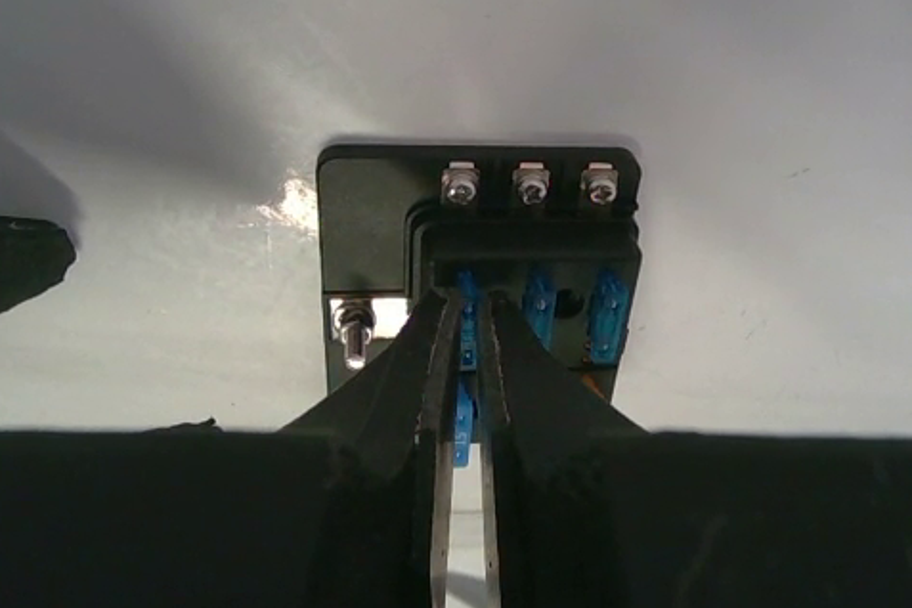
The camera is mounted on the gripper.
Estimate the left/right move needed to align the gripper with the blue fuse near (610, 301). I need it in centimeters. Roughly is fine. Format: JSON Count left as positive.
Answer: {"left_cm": -3}
